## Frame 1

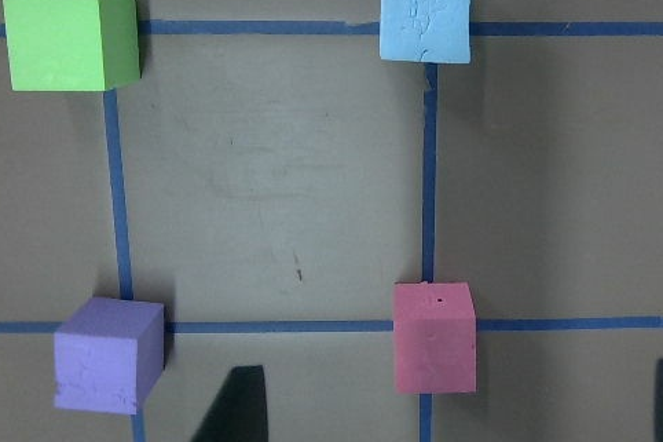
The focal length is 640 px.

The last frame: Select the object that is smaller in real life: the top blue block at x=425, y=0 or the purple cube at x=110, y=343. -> the top blue block
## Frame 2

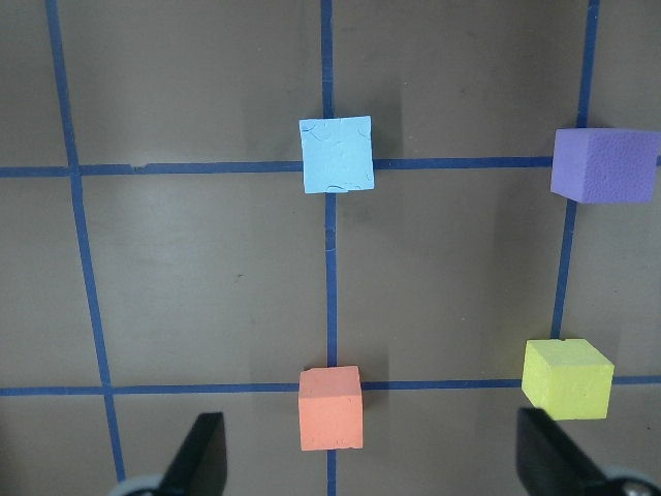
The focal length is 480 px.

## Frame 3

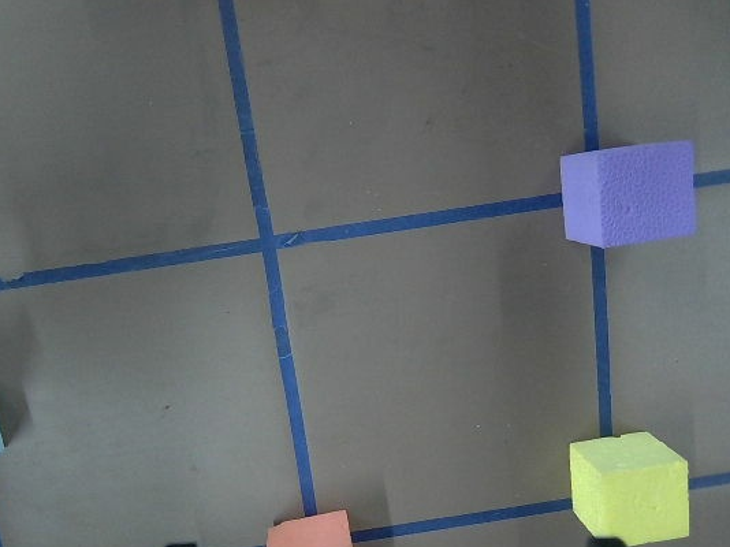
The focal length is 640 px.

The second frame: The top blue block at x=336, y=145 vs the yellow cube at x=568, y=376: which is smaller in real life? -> the top blue block
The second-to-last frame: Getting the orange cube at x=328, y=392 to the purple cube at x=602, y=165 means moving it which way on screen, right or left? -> right
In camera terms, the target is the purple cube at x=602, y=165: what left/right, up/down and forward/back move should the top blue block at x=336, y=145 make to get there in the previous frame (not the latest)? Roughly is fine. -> right by 22 centimetres, down by 2 centimetres and forward by 0 centimetres
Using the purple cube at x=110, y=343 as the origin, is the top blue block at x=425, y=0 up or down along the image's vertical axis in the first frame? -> up
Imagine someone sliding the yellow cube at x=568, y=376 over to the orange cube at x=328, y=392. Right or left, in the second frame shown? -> left
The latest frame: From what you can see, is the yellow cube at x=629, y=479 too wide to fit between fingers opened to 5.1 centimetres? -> yes
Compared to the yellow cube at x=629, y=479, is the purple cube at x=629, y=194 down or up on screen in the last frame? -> up
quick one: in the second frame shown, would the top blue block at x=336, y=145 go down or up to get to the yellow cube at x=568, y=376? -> down
